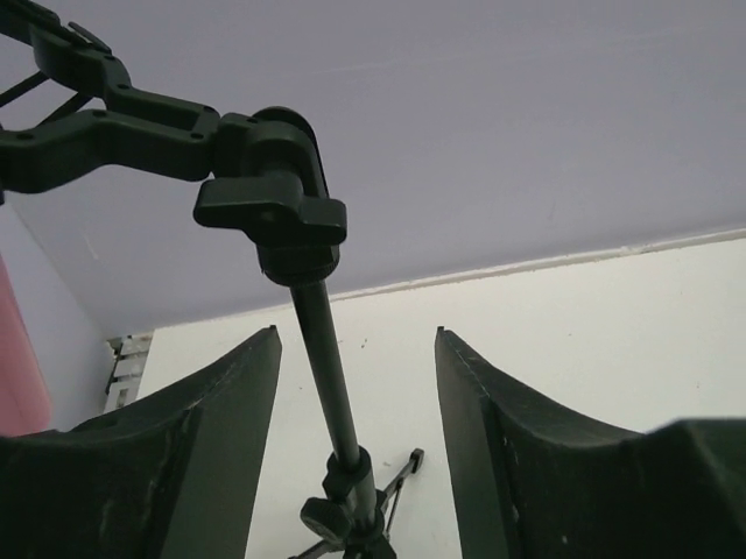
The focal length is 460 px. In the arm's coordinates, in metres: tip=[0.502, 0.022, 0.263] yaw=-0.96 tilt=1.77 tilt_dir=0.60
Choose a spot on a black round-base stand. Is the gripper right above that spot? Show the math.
Black round-base stand: at (353, 524)
Going straight down, the gripper lands at: (374, 468)
Error right in the picture ≈ -0.012 m
Error up in the picture ≈ -0.011 m
Picture right, in the arm's axes = (cos(yaw), sin(yaw)) = (cos(-0.96), sin(-0.96)) = (0.574, -0.819)
Picture up, in the arm's axes = (-sin(yaw), cos(yaw)) = (0.819, 0.574)
Move = error right * picture right + error up * picture up = -0.012 * (0.574, -0.819) + (-0.011) * (0.819, 0.574) = (-0.016, 0.004) m
Goal = tip + move = (0.502, 0.022) + (-0.016, 0.004) = (0.486, 0.026) m
Distance to move = sqrt((-0.016)^2 + 0.004^2) = 0.016 m
Lined up (within 0.02 m)? 0.016 < 0.02, so yes
